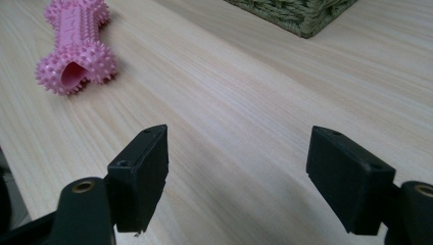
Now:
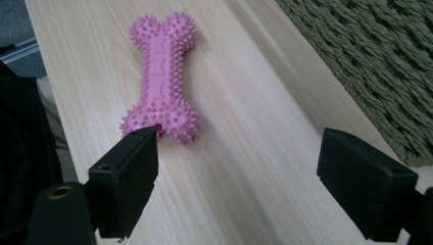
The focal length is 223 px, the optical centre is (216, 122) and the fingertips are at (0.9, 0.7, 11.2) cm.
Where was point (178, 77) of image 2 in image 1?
[88, 28]
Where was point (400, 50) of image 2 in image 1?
out of view
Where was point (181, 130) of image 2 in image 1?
[97, 64]
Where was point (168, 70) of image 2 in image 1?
[77, 24]
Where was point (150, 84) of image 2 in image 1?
[61, 37]
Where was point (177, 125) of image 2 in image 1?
[91, 60]
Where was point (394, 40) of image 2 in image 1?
out of view
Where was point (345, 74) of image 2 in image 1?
out of view
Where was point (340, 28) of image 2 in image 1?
out of view
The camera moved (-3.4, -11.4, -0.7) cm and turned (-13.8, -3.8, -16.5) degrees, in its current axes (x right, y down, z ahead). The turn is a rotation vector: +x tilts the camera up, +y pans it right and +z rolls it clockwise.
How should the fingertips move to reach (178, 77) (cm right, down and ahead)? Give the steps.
In image 1: (88, 28)
Lens distortion: small
Without the rotation = (88, 28) rotated by (13.8, 3.8, 16.5) degrees = (131, -76)
Parallax in y = -76 - 77 = -153 px
Pixels from centre = -76 - 122 = -198 px
Depth = (focal length * move down - pixels from centre * move ahead) / parallax = (223 * (-11.4) - (-198) * (-0.7)) / (-153) = (-2542.2 - 138.6) / (-153) = -2680.8 / (-153) = 17.5 cm
Right of the camera = (x - centre x) * depth / focal length = (178 - 216) * 17.5 / 223 = -3.0 cm
Down from the camera = (y - centre y) * depth / focal length = (77 - 122) * 17.5 / 223 = -3.5 cm
Offset = (right, down, depth) - fingertips = (-3.0, -3.5, 17.5) - (0.9, 0.7, 11.2) = (-3.9, -4.2, 6.3) cm
Between the fingers? no
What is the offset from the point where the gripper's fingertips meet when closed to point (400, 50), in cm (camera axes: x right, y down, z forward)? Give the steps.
In image 1: out of view, so can't triangulate
Depth by eye ~ 12.9 cm
Right of the camera ~ 10.8 cm
Down from the camera ~ -4.2 cm
Offset = (right, down, depth) - fingertips = (10.8, -4.2, 12.9) - (0.9, 0.7, 11.2) = (9.9, -4.9, 1.7) cm
Between the fingers? no
